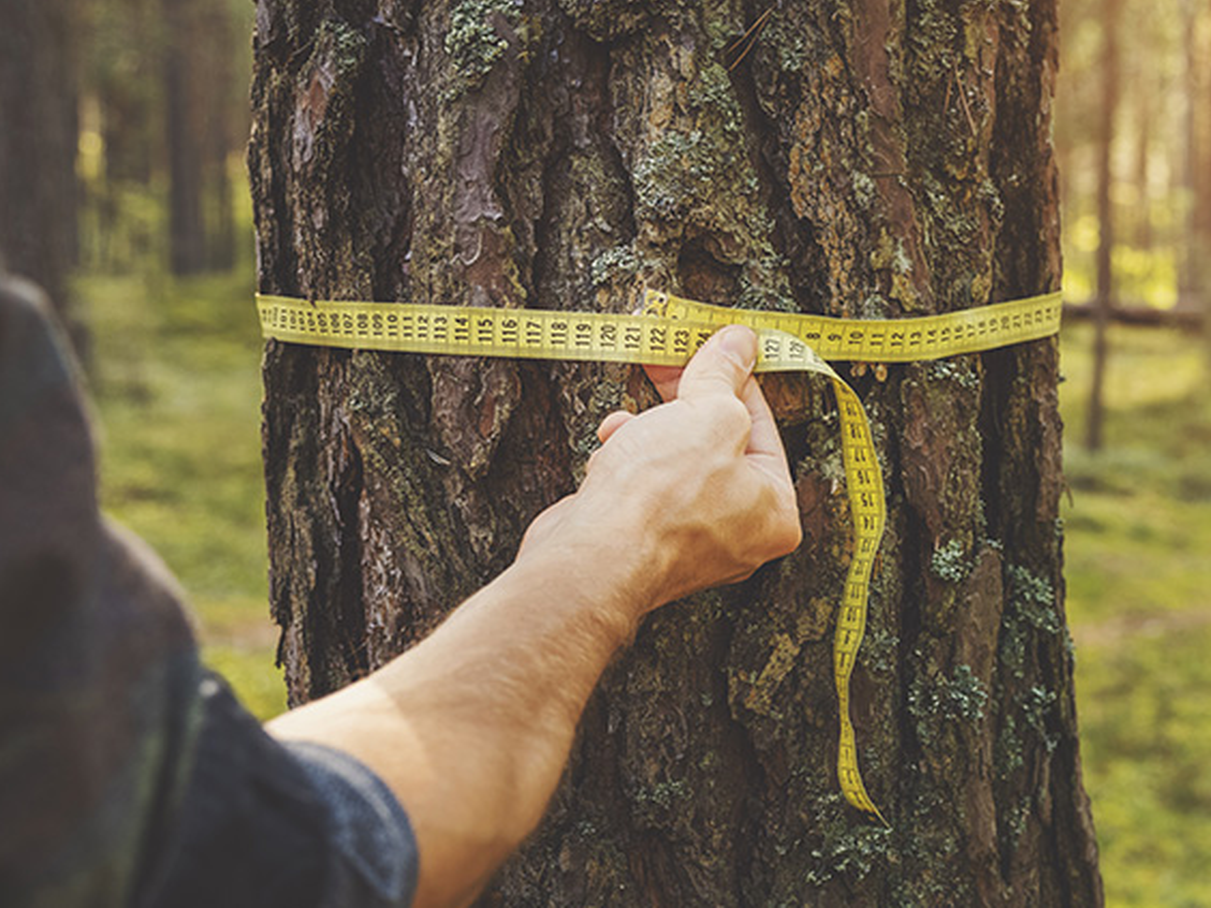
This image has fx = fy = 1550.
**Question:** Give me the range from the camera to the yellow measuring tape. Use mm. A rough figure will do. Reply in plain English.
**Answer:** That's 746 mm.

